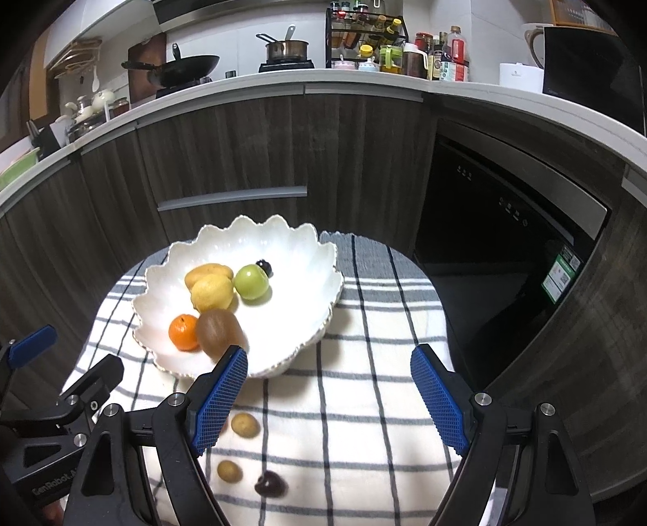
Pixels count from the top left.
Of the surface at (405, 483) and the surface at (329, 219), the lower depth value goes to the surface at (405, 483).
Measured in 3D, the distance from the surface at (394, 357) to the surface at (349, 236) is 263 millimeters.
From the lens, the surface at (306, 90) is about 602 millimeters away.
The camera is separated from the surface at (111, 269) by 903 millimeters.
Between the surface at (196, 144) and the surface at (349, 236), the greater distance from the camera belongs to the surface at (196, 144).
